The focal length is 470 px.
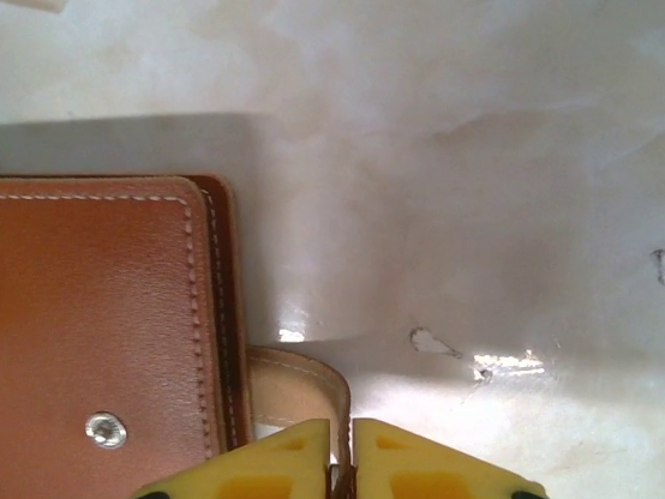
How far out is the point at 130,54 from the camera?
98mm

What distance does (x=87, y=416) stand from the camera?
0.101 metres

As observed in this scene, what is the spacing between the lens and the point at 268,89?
9.6 centimetres

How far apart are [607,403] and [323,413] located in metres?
0.064

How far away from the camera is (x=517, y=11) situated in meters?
0.084

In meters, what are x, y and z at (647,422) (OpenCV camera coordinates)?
(0.070, 0.039, 0.102)

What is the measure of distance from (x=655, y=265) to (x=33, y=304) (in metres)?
0.126

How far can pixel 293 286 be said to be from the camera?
0.107m

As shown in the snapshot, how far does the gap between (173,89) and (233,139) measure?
0.016 meters

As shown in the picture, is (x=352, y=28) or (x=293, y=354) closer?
(x=352, y=28)

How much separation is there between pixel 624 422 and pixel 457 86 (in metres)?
0.082

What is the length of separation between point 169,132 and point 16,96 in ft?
0.120

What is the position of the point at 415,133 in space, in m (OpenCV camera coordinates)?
(0.016, -0.023, 0.093)

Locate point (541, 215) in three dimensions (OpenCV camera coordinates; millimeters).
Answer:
(42, -7, 93)

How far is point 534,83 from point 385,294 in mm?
51

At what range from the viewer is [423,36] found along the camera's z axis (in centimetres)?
8.8

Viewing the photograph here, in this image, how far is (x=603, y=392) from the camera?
101 mm

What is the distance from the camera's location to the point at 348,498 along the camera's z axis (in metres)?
0.080

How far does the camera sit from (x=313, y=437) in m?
0.080
